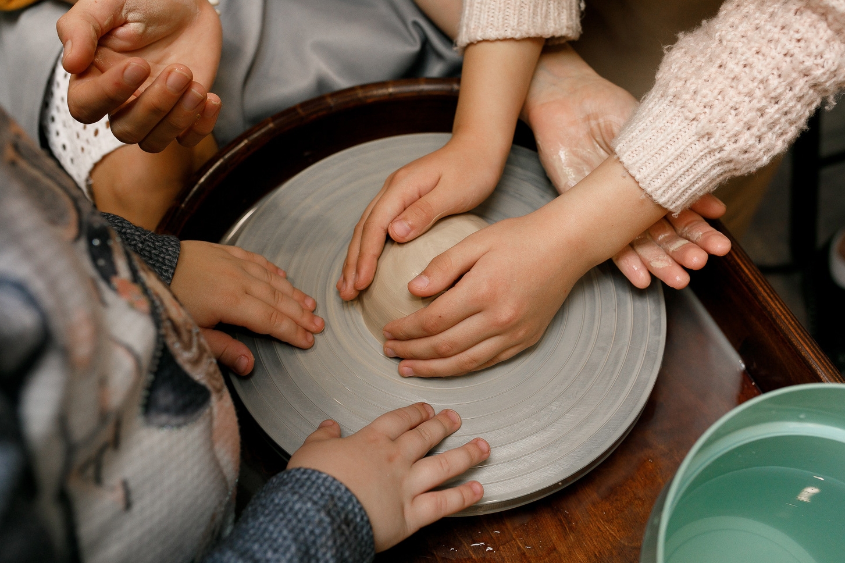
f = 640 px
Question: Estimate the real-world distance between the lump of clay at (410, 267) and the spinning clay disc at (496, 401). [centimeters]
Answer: 9.9 cm

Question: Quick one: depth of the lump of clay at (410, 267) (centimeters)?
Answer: 40.7 cm

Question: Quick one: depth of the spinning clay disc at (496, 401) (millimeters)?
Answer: 390 mm

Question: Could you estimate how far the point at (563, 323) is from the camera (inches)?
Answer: 16.6 in

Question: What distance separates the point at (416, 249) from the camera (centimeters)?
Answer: 41.0 cm

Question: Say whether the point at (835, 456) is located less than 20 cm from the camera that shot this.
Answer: no

